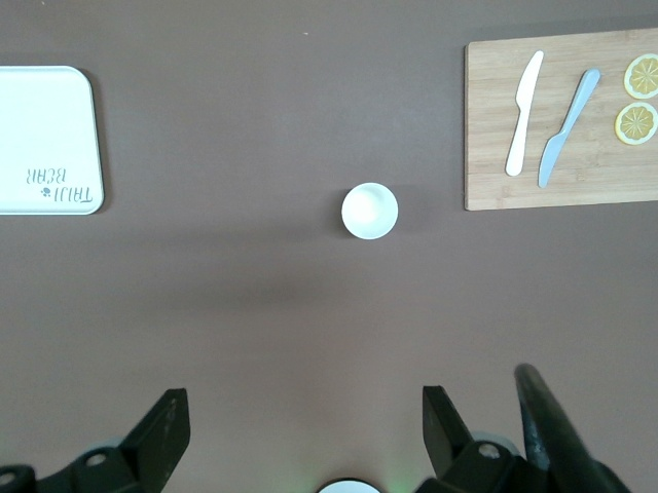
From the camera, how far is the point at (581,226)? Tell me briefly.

Looks like 0.615 m.

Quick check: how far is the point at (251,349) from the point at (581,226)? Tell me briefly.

About 0.567 m.

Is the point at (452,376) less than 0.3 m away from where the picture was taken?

Nope

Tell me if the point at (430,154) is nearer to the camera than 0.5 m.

Nope

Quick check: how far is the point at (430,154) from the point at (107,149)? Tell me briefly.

That's roughly 0.498 m.

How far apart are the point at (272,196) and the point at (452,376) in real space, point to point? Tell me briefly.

They're about 0.424 m apart.

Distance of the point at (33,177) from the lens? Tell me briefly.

Close to 0.621 m.

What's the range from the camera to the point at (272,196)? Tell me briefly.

It's about 0.621 m away.

